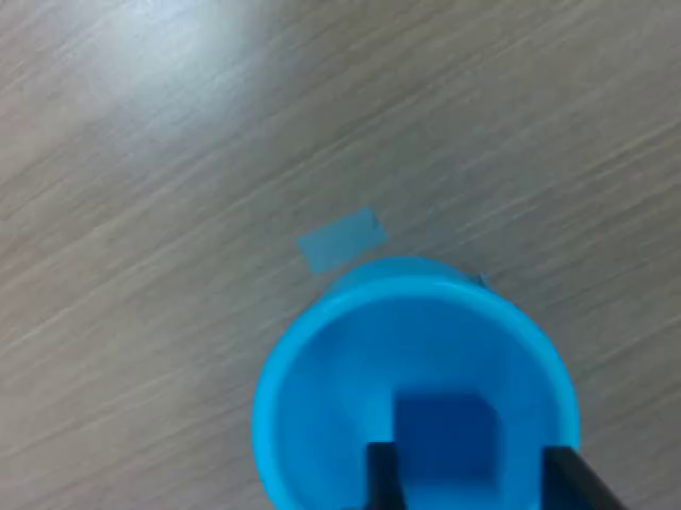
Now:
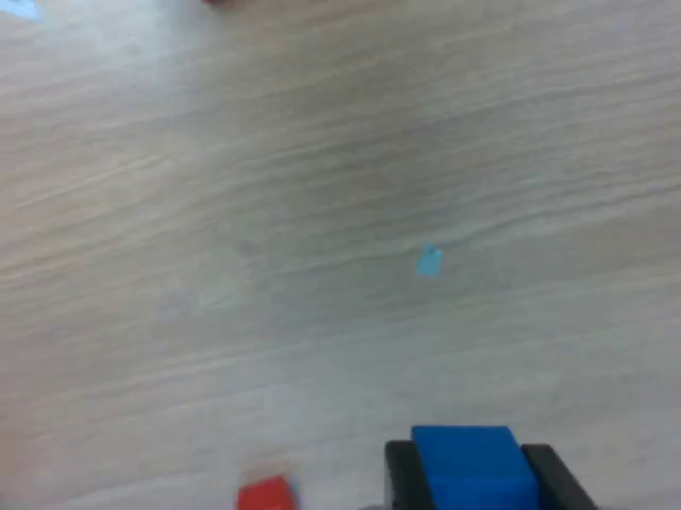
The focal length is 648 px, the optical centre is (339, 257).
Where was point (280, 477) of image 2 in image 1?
out of view
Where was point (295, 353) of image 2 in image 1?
out of view
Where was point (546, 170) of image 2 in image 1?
out of view
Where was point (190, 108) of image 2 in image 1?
out of view
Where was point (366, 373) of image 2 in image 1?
out of view
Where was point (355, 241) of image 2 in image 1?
out of view
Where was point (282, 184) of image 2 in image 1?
out of view
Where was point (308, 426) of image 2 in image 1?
out of view
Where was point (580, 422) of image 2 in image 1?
out of view
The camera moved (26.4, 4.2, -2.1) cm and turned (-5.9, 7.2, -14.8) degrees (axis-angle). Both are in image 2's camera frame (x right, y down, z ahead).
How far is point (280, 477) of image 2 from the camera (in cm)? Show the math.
In image 1: out of view, so can't triangulate
Depth by eye: about 34.8 cm
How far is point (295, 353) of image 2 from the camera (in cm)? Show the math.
In image 1: out of view, so can't triangulate
Depth by eye: about 32.5 cm
